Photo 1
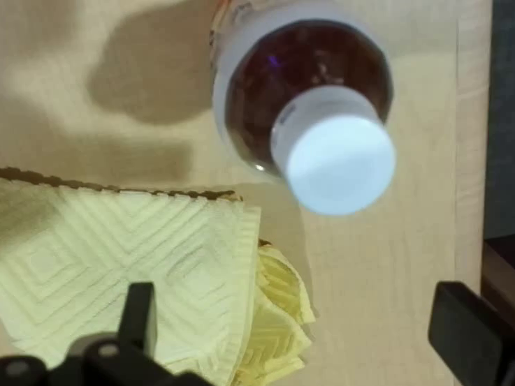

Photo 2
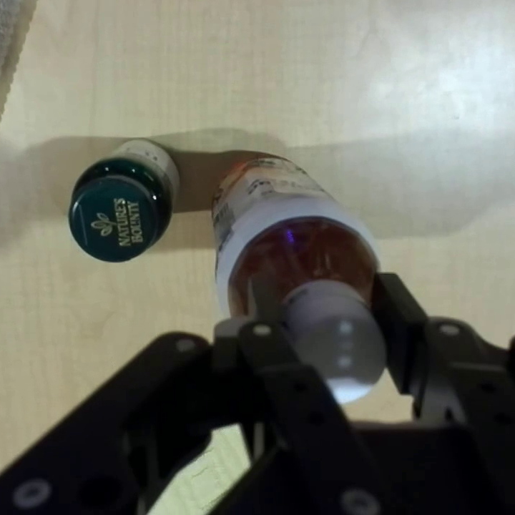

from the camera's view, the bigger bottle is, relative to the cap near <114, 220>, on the right.
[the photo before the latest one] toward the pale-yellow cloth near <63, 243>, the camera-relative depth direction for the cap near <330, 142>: farther
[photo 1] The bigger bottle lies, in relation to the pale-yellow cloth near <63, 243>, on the right side of it in the image.
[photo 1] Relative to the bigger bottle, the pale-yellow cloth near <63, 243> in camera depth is farther.
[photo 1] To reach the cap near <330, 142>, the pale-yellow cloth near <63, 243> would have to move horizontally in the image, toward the right.
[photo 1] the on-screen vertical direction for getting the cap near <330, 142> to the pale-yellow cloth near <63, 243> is down
